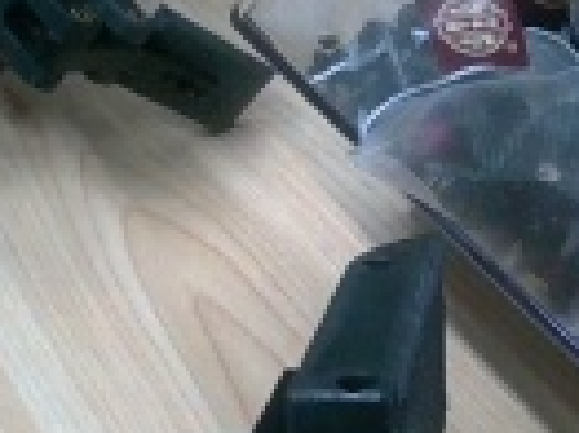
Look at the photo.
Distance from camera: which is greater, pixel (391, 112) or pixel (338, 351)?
Pixel (391, 112)
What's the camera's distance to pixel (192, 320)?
About 24.7 centimetres
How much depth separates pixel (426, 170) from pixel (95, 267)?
About 9.4 centimetres
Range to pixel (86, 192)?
About 28.4 centimetres
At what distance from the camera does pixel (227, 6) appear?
About 34.7 centimetres
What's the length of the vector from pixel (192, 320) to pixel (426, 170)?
About 9.7 centimetres
